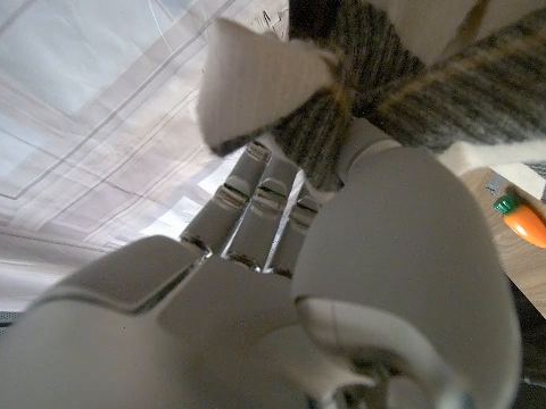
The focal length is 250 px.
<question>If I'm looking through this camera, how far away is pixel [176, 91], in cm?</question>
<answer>Around 35.3 cm.</answer>
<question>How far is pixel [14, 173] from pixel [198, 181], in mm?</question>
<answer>Approximately 217 mm.</answer>
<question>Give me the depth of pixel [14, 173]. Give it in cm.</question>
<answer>About 34.9 cm.</answer>
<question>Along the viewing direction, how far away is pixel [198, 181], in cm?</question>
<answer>Its depth is about 47.1 cm.</answer>
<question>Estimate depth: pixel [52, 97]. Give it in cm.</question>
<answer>30.7 cm, roughly.</answer>
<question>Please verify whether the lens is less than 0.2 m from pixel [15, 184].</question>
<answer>Nope</answer>
